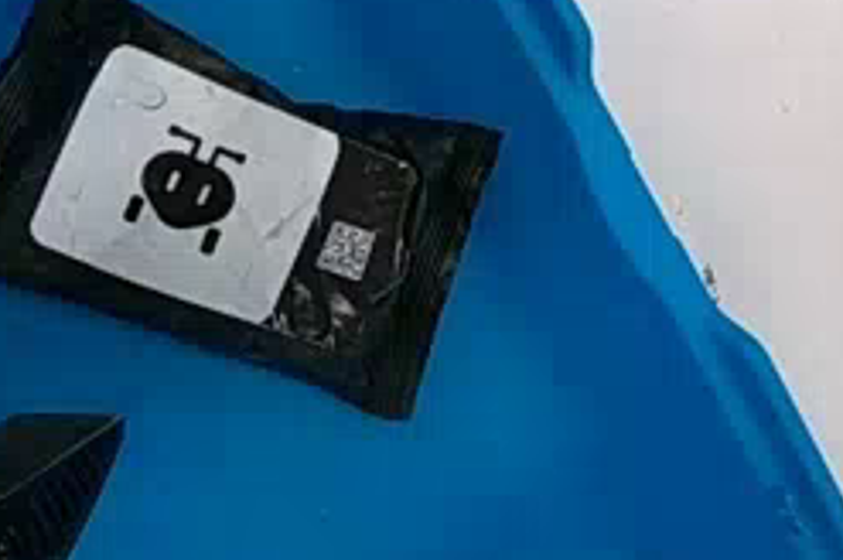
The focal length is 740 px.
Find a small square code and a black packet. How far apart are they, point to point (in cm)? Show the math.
Small square code: at (346, 254), depth: about 20.1 cm
Black packet: at (250, 220), depth: about 19.3 cm
Difference across the image: about 2.6 cm
Depth difference = 20.1 - 19.3 = 0.8 cm
Total distance = sqrt(difference across the image^2 + depth difference^2) = sqrt(2.6^2 + 0.8^2) = 2.7 cm
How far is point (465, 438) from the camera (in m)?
0.240
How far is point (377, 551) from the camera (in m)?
0.228
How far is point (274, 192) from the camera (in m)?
0.193
